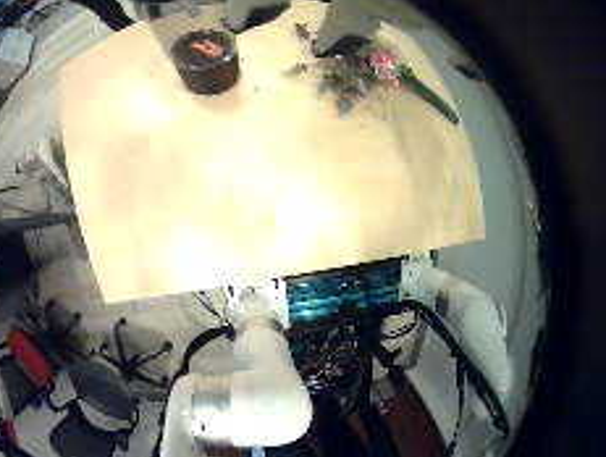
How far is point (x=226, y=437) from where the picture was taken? about 11.9 cm
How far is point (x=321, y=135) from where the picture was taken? about 41.6 cm
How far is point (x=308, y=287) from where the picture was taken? about 47.8 cm
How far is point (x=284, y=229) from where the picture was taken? about 40.1 cm
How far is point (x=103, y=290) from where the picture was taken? about 27.9 cm
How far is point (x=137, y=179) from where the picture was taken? about 30.8 cm
